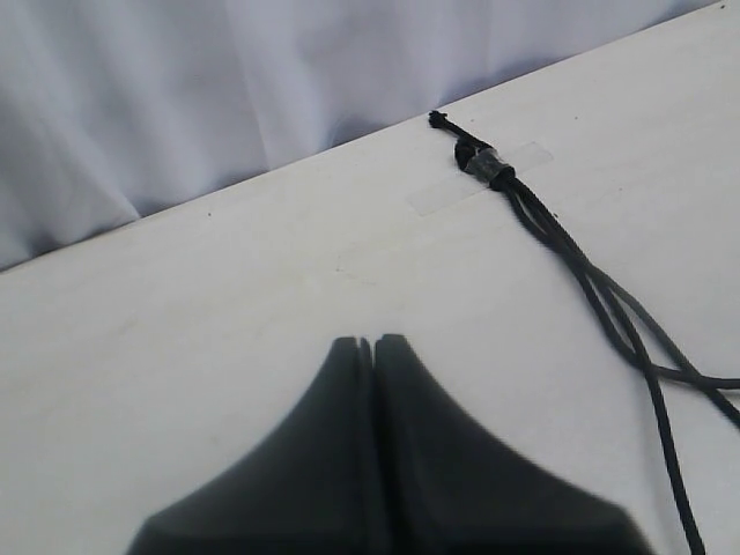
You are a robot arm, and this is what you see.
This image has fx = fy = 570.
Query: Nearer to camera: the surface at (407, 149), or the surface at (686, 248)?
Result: surface at (686, 248)
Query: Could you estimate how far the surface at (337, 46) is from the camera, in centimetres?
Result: 53.3
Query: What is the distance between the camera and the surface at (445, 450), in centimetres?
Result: 7.3
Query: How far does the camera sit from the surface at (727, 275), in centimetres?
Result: 42.6
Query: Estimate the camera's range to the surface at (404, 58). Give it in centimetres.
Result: 57.2
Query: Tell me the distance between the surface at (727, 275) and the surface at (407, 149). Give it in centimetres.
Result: 29.7
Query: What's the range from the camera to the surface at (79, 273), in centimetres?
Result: 51.1
